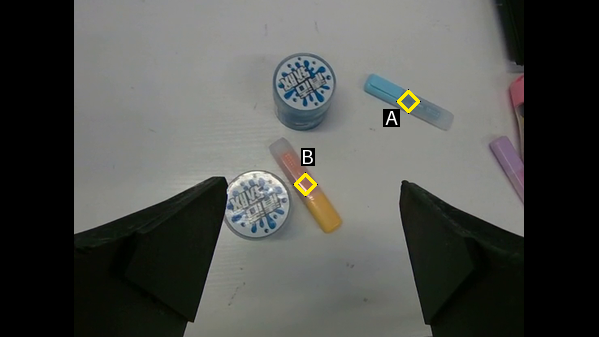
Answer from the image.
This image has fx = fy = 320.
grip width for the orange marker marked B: 2.3 centimetres.
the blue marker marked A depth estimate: 39.0 centimetres.
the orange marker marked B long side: 11.7 centimetres.
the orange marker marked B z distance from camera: 35.2 centimetres.
